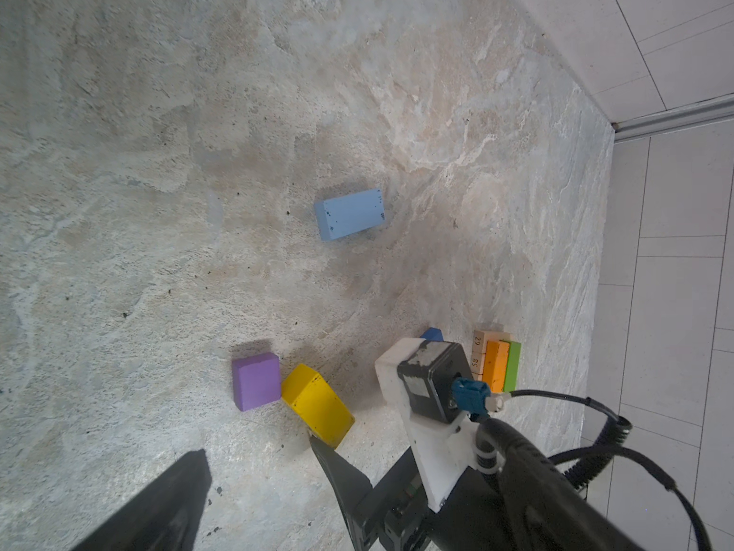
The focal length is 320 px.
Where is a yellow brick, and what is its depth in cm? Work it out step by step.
Position in the image: (310, 395)
Edges: (289, 374), (345, 434)
Size in pixels = sqrt((345 - 289)^2 + (434 - 374)^2) = 82 px
Physical size ≈ 6.2 cm
Distance from the camera = focal length * physical size / size in pixels = 320 * 6.2 / 82 = 24.2 cm
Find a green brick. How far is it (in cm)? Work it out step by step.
Position in the image: (513, 345)
Edges: (512, 390), (513, 341)
Size in pixels = sqrt((513 - 512)^2 + (390 - 341)^2) = 49 px
Physical size ≈ 6.0 cm
Distance from the camera = focal length * physical size / size in pixels = 320 * 6.0 / 49 = 39.2 cm
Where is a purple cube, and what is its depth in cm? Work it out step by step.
Position in the image: (256, 371)
Edges: (233, 383), (280, 379)
Size in pixels = sqrt((280 - 233)^2 + (383 - 379)^2) = 47 px
Physical size ≈ 3.1 cm
Distance from the camera = focal length * physical size / size in pixels = 320 * 3.1 / 47 = 21.1 cm
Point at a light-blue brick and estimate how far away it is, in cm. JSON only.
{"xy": [348, 214], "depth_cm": 25.6}
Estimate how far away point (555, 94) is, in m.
0.498
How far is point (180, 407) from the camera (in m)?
0.205
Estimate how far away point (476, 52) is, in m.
0.367
